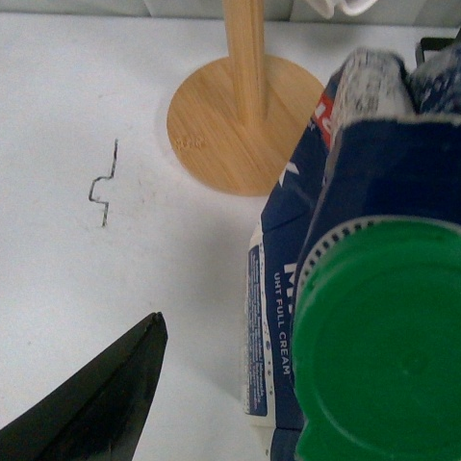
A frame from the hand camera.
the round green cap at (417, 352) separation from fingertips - 5.1 cm
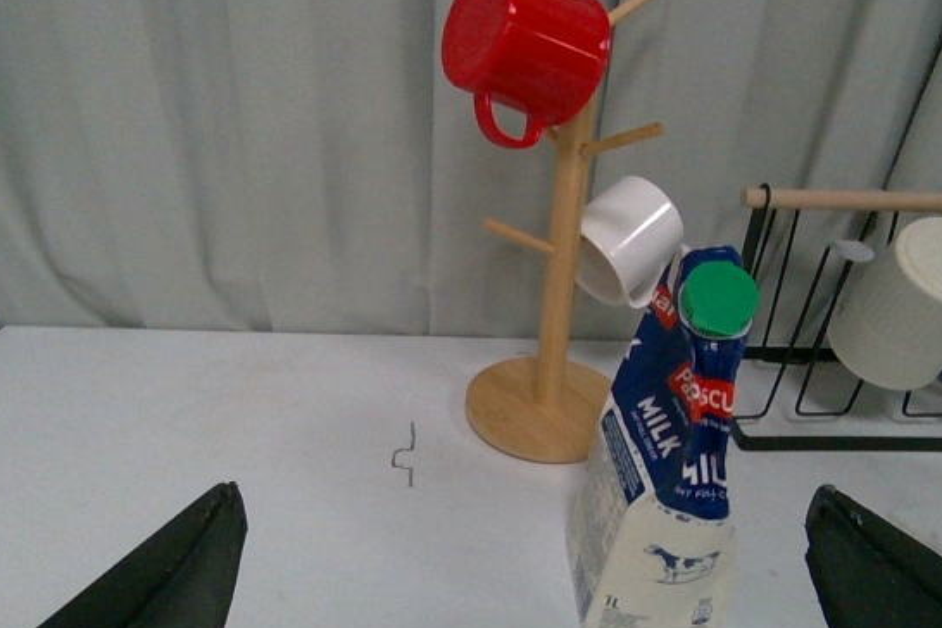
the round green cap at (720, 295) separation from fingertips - 21.0 cm
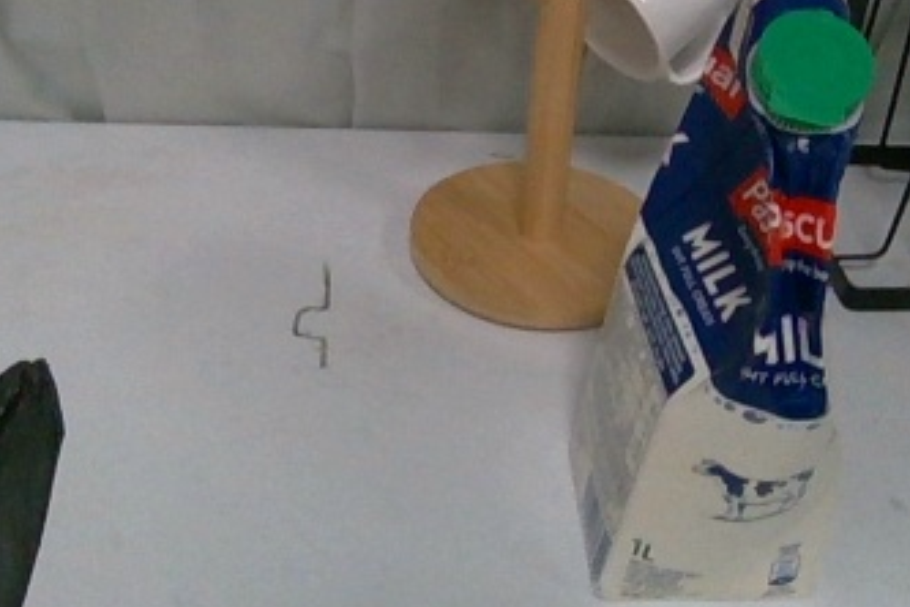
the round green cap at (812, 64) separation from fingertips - 21.0 cm
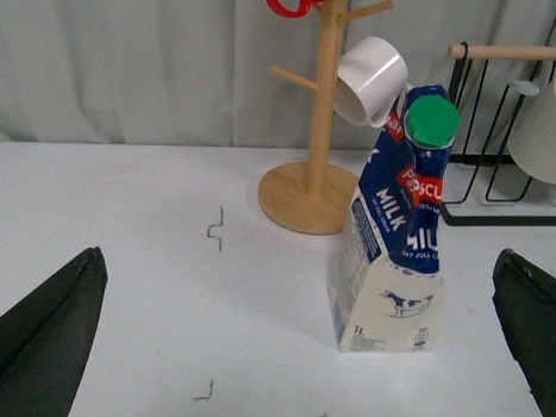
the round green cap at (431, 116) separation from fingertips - 21.1 cm
